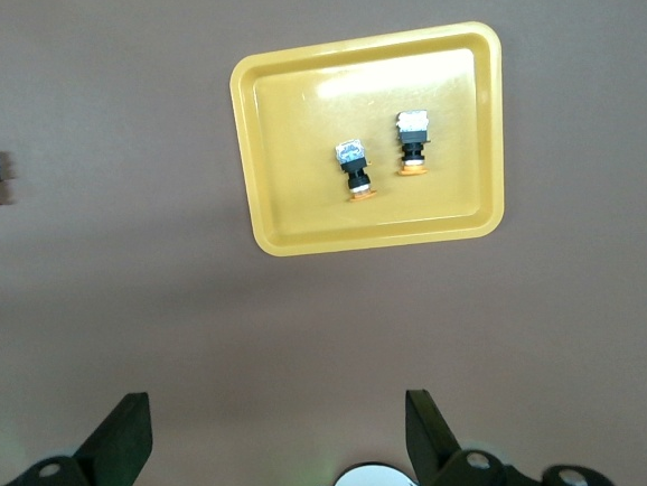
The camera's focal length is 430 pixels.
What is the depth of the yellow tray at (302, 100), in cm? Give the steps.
Actual span ≈ 33.2 cm
Edges: (243, 163), (502, 125)
Apparent span = sqrt((502 - 243)^2 + (163 - 125)^2) = 262 px
Distance = focal length * actual span / apparent span = 430 * 33.2 / 262 = 54.5 cm
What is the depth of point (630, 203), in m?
0.57
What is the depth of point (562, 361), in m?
0.63
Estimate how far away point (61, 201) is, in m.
0.65
